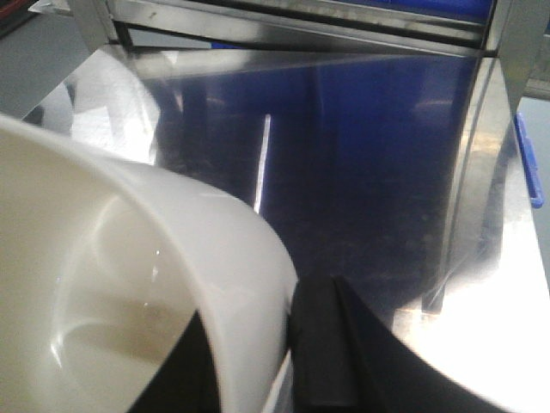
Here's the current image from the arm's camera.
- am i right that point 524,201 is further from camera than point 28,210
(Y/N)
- Y
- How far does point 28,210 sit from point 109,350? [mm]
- 56 mm
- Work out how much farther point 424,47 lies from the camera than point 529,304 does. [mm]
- 285 mm
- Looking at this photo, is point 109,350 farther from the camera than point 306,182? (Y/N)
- N
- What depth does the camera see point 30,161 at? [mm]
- 132 mm
